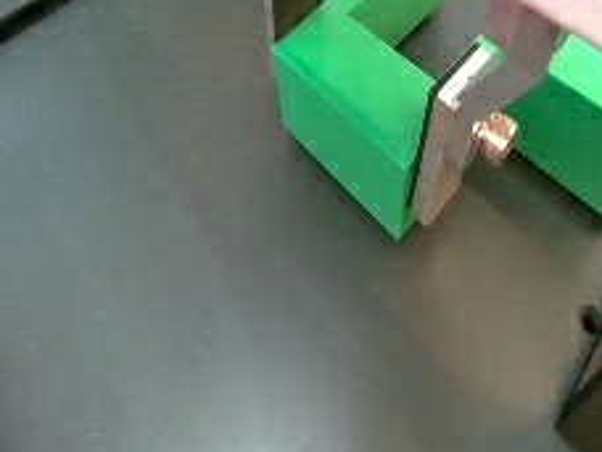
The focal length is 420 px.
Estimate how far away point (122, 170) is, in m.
0.17
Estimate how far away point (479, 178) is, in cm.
15.8
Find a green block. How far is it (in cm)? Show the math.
Position in the image: (355, 104)
Edges: (276, 48), (417, 70)
Size in the image = √((417 − 276)² + (70 − 48)²) = 143 px
Actual size ≈ 5.3 cm
Distance from the camera = focal length × actual size / size in the image = 420 × 5.3 / 143 = 15.6 cm
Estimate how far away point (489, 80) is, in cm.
10.4
